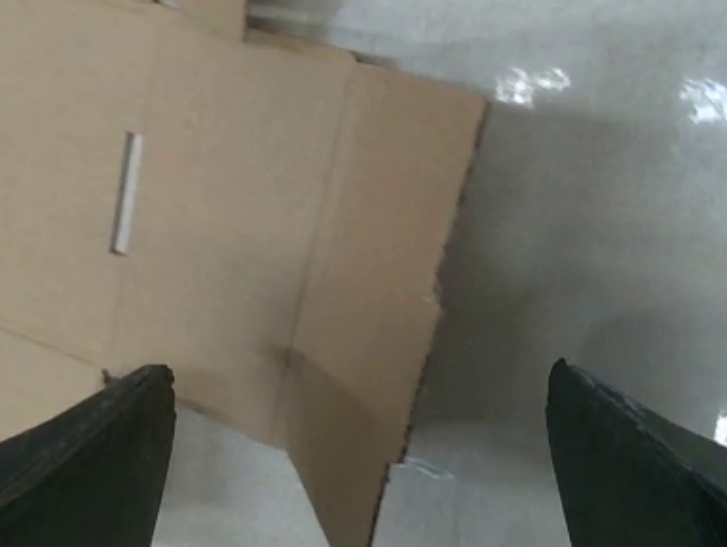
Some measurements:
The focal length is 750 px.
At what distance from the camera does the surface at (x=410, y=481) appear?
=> I'd say 17.2 centimetres.
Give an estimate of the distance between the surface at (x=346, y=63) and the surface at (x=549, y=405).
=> roughly 8.1 centimetres
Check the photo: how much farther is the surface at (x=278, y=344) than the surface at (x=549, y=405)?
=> Something like 3.1 centimetres.
